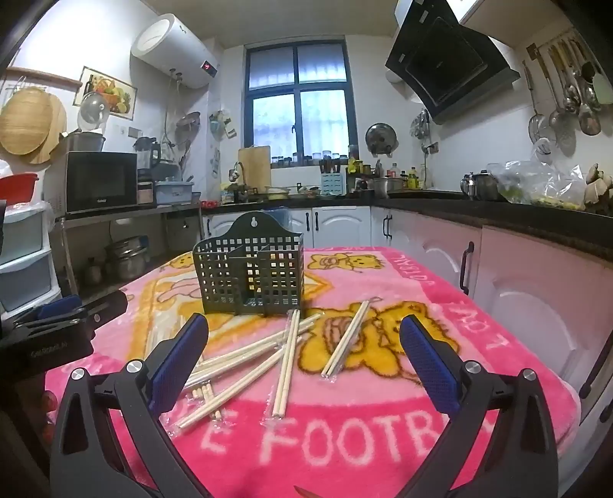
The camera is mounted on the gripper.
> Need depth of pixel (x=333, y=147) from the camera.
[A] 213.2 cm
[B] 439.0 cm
[A] 213.2 cm
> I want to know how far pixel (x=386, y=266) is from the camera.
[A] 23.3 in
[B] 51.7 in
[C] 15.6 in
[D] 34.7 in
[A] 23.3 in
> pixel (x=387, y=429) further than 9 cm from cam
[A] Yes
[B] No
[A] Yes
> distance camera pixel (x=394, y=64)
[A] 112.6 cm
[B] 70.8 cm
[A] 112.6 cm
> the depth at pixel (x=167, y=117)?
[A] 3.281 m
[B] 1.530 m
[B] 1.530 m
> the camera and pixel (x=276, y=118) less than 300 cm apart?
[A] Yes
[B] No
[A] Yes
